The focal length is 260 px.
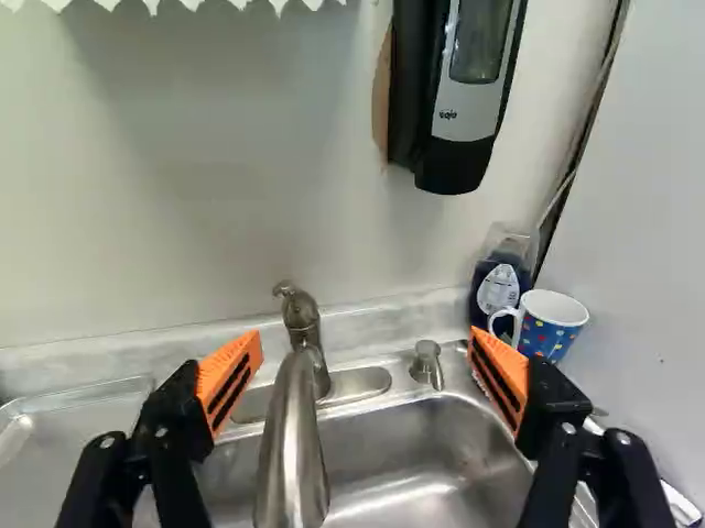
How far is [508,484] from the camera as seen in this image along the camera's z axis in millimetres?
381

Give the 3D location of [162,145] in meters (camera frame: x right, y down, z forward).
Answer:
(-0.241, -0.155, 0.312)

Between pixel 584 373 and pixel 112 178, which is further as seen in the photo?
pixel 584 373

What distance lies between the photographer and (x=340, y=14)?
0.289 metres

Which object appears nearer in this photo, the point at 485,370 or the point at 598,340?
the point at 485,370

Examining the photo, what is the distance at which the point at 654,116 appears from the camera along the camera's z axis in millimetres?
286

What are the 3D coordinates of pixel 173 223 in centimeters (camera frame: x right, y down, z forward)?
(-26.0, -6.9, 35.8)

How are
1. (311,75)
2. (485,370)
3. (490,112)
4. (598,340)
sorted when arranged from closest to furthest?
(485,370)
(490,112)
(311,75)
(598,340)

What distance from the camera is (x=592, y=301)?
0.384m

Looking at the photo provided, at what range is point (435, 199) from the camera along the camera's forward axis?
428 millimetres

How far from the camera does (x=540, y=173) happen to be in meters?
0.439

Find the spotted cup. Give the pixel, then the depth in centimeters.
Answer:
[551,320], 37.2 centimeters

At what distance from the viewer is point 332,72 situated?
1.030 ft

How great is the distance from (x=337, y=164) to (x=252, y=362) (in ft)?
0.959

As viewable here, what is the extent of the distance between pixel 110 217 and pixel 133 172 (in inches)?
2.81

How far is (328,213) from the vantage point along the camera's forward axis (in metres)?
0.402

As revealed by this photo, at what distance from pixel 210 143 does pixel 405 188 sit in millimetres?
270

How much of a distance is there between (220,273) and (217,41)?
29.1cm
